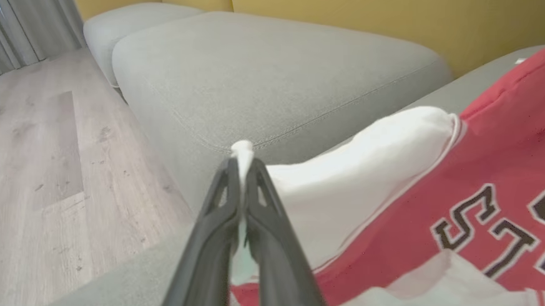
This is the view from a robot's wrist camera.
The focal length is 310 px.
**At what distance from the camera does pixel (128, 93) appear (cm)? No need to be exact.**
roughly 96cm

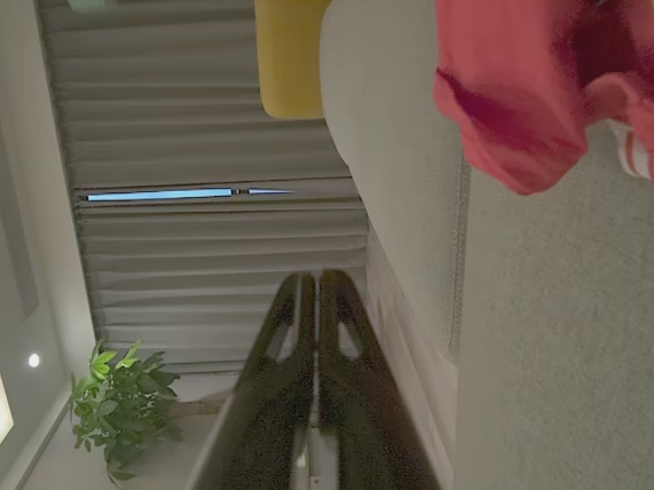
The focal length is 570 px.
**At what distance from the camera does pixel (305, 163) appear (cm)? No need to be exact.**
roughly 376cm

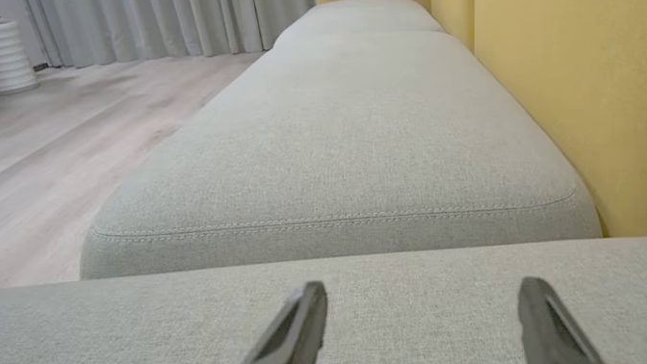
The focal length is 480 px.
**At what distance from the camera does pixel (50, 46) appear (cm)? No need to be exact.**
roughly 372cm

